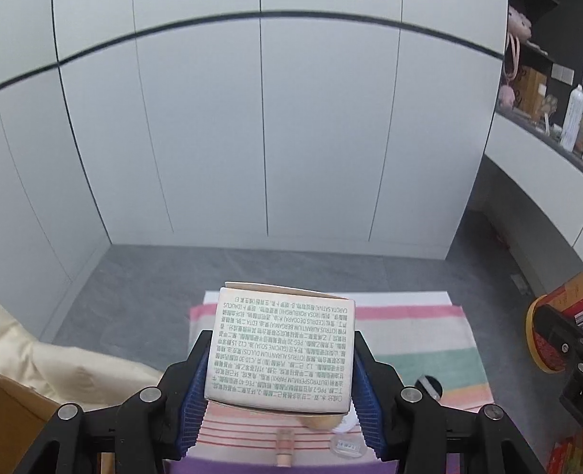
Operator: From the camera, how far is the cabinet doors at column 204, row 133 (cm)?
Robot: About 105.3 cm from the camera.
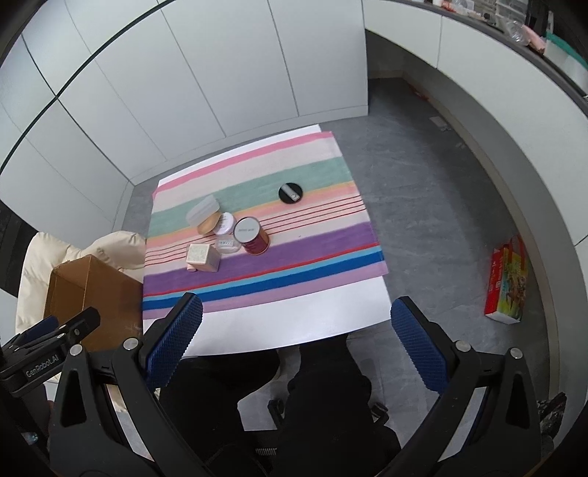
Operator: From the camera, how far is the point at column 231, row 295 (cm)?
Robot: About 42.2 cm from the camera.
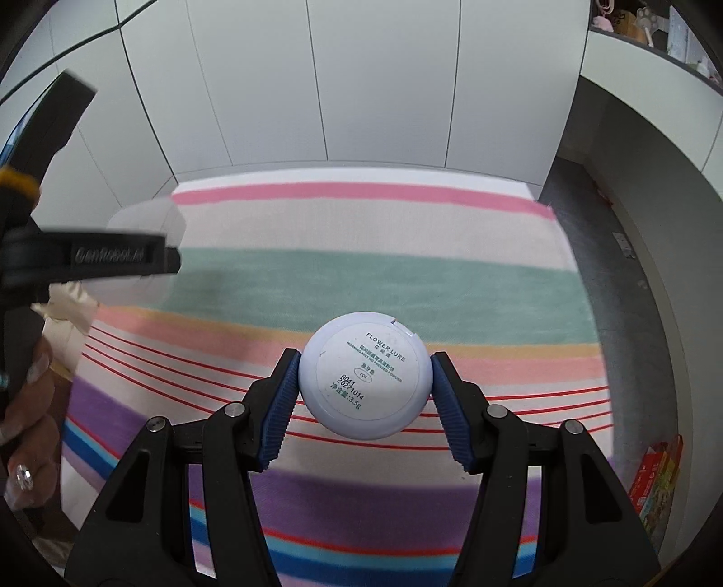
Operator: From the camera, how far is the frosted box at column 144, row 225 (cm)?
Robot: About 15.0 cm from the camera.
